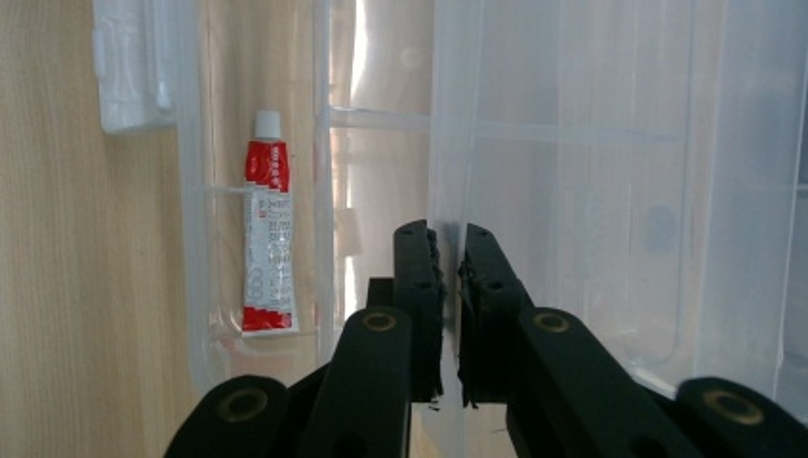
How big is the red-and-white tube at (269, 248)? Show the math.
Physical span ≈ 11.7 cm
Edge pixels: (269, 111), (269, 331)
Span in the image = 331 − 111 = 220 px
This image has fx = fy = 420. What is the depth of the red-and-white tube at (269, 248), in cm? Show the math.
Depth = focal length × physical span / span in the image = 420 × 11.7 / 220 = 22.3 cm
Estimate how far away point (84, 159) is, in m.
0.206
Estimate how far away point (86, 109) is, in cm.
20.5
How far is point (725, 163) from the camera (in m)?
0.253
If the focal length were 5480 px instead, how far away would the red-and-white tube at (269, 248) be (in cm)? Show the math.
Depth = focal length × physical span / span in the image = 5480 × 11.7 / 220 = 291.4 cm
